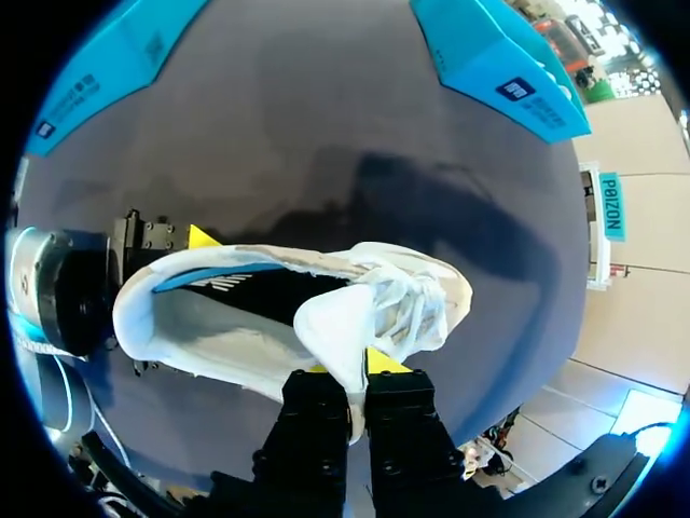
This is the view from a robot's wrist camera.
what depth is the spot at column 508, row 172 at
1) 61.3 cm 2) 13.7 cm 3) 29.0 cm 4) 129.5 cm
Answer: 3
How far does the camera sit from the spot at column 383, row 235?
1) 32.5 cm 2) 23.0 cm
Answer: 2
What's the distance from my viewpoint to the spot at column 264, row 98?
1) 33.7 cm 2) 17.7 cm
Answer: 2
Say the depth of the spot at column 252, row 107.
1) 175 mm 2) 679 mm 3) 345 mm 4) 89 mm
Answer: 1
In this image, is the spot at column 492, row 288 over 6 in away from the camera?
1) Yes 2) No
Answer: 1
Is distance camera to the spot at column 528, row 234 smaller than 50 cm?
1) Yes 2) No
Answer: 1
